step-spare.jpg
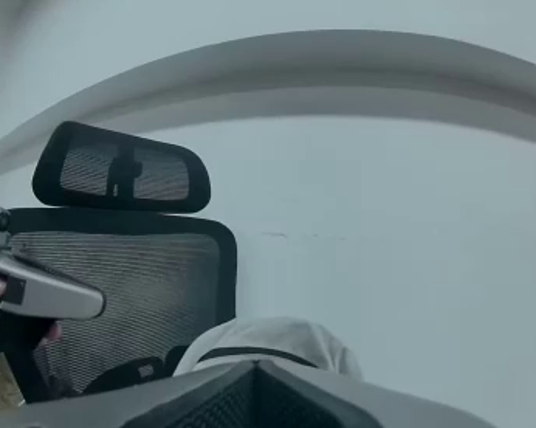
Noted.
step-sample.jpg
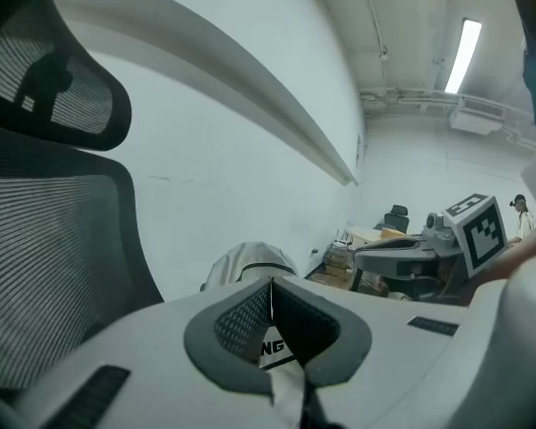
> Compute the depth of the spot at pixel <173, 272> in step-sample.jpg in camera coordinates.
49.8 centimetres
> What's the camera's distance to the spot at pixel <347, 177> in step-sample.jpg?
206.3 centimetres
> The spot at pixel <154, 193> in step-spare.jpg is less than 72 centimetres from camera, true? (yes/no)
yes
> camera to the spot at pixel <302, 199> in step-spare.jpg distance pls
60.2 centimetres
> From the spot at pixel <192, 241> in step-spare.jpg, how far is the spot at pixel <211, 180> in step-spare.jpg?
22.3 centimetres
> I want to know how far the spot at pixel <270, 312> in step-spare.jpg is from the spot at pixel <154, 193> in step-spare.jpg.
41.9 centimetres
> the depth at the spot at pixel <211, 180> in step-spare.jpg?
67.6 centimetres
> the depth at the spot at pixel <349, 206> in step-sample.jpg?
254.1 centimetres
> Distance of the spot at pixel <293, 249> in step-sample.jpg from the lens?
119.2 centimetres
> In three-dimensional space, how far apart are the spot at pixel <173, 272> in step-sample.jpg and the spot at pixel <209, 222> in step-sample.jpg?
23.7 centimetres
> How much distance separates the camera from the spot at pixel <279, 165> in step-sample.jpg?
83.2 centimetres
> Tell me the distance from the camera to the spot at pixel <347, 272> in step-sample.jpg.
184.7 centimetres
